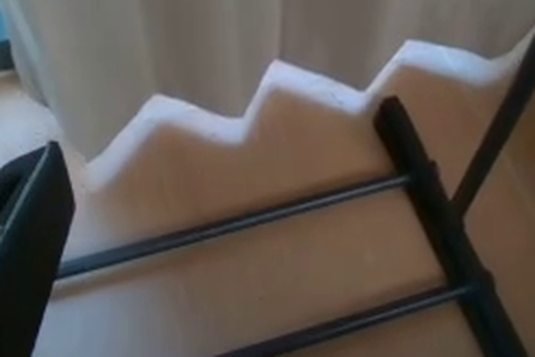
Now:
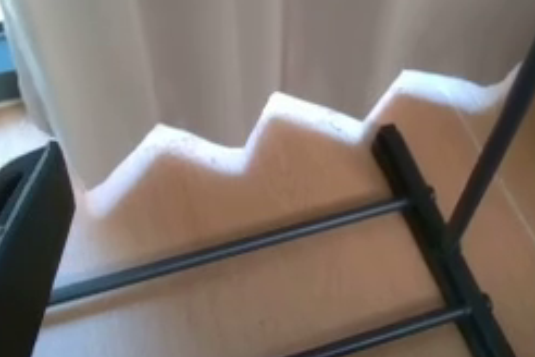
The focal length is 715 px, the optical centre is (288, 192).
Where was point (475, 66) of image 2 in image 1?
[480, 38]
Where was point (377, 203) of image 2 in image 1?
[379, 178]
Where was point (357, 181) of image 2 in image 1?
[359, 155]
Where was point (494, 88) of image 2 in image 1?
[500, 60]
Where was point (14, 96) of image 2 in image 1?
[8, 67]
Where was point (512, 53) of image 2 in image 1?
[519, 24]
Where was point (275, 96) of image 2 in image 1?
[274, 65]
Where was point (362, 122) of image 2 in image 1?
[363, 94]
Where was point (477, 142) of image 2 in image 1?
[482, 115]
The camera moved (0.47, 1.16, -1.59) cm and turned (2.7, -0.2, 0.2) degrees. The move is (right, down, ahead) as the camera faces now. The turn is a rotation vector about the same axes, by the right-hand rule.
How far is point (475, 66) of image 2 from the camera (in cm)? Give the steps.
Match in image 1: (480, 38)
Lens distortion: small
With the camera's turn undone = (480, 38) rotated by (-2.7, 0.2, -0.2) degrees = (480, 72)
Shift in y = 72 - 66 = 6 px, too small to triangulate
Depth ≈ 103.4 cm
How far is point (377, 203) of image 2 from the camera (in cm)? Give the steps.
Match in image 1: (379, 178)
Lens distortion: small
With the camera's turn undone = (379, 178) rotated by (-2.7, 0.2, -0.2) degrees = (382, 211)
Shift in y = 211 - 203 = 8 px, too small to triangulate
Depth ≈ 96.2 cm
